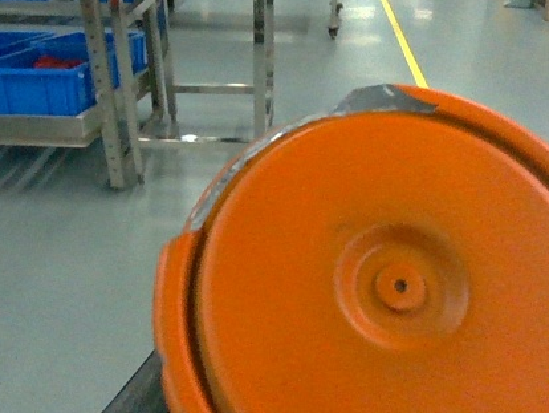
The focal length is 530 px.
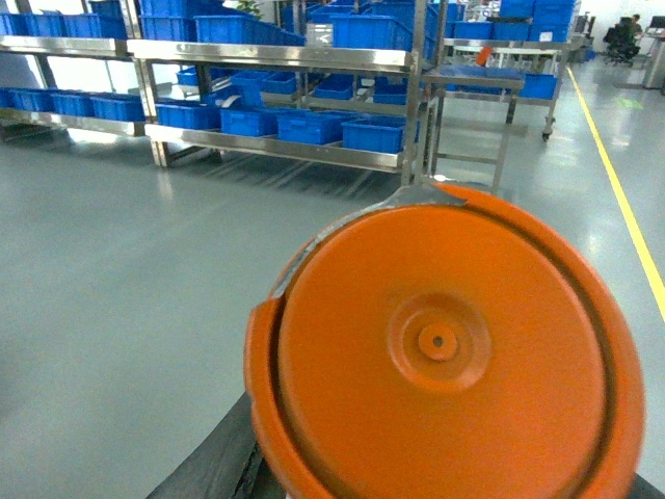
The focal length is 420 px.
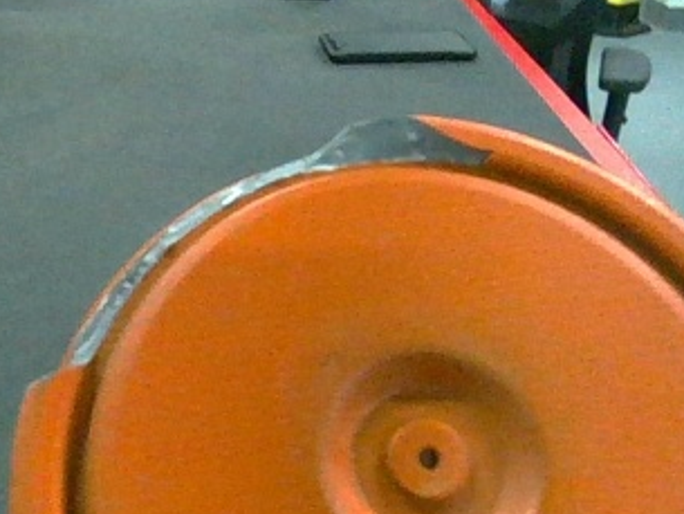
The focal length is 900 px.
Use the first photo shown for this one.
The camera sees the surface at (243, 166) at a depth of 3.0 inches.
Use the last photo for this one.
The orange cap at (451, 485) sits 2.9 inches from the camera.
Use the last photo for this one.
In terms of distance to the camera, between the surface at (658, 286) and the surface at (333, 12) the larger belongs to the surface at (333, 12).
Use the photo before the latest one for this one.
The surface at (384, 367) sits 3.0 inches from the camera.
